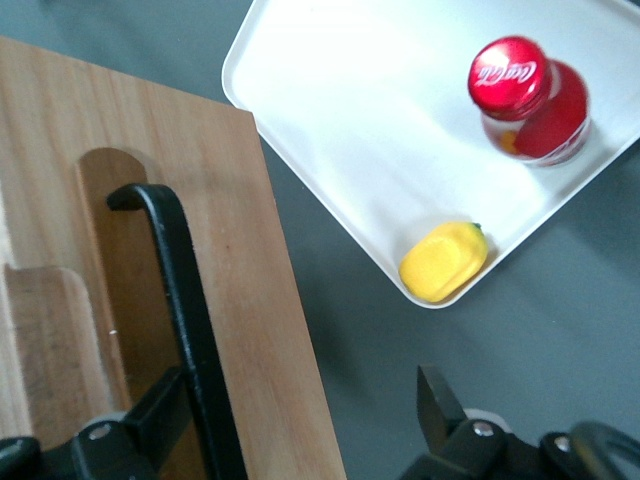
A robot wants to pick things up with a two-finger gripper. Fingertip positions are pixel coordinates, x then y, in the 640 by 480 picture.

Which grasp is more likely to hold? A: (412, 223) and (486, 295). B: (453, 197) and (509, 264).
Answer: A

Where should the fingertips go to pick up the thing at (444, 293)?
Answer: [[421, 228], [476, 289]]

